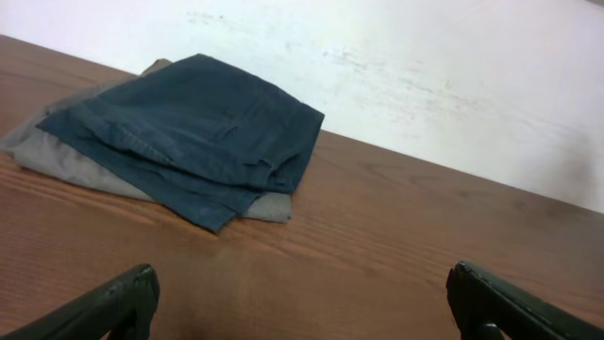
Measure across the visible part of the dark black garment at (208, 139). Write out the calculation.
Actual size ≈ 27.2 cm
Endpoints: (120, 86), (293, 190)
Apparent size = √((293 - 120)² + (190 - 86)²) = 202 px
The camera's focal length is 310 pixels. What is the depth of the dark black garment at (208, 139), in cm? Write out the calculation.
Distance from the camera = focal length · actual size / apparent size = 310 · 27.2 / 202 = 41.7 cm
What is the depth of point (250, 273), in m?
0.29
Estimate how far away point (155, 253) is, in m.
0.28
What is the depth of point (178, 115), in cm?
40.8
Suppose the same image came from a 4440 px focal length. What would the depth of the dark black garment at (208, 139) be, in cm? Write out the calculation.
Distance from the camera = focal length · actual size / apparent size = 4440 · 27.2 / 202 = 597.9 cm
